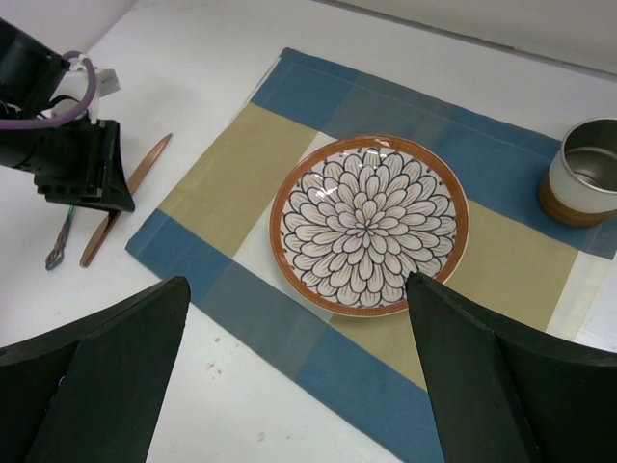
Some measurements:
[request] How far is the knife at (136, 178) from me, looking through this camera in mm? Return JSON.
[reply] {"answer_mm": 521}
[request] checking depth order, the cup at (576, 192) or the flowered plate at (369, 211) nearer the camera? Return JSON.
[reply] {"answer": "cup"}
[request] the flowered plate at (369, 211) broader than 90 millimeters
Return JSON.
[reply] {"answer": true}
